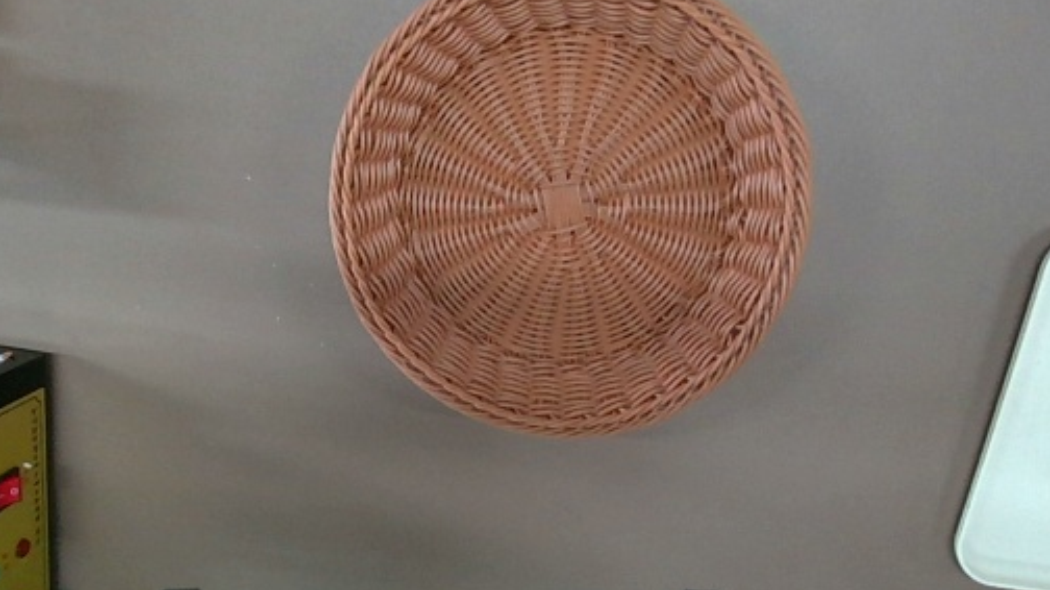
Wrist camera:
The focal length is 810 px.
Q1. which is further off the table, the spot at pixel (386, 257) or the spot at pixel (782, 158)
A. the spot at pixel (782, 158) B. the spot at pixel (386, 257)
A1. A. the spot at pixel (782, 158)

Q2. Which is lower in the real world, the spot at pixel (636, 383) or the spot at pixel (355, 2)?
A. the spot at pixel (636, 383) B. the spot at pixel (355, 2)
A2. B. the spot at pixel (355, 2)

